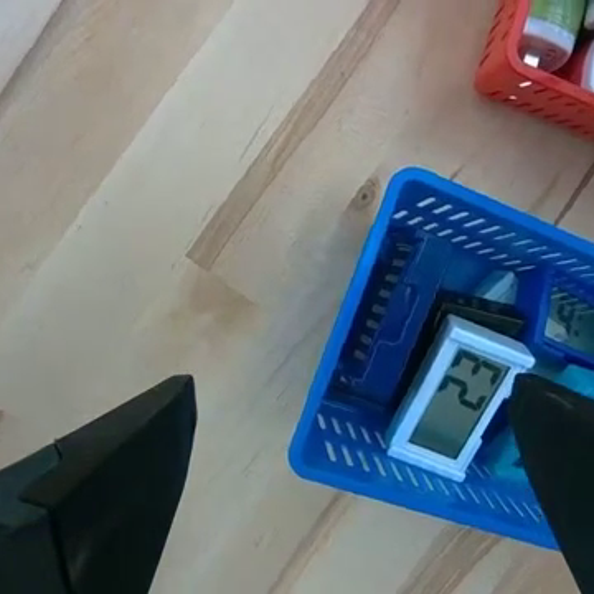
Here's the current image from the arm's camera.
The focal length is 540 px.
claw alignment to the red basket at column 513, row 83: right 6.9 cm; up 6.5 cm
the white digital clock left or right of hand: right
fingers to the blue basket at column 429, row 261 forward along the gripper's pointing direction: 8.6 cm
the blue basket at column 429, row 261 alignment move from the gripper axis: right 3.2 cm; up 0.5 cm
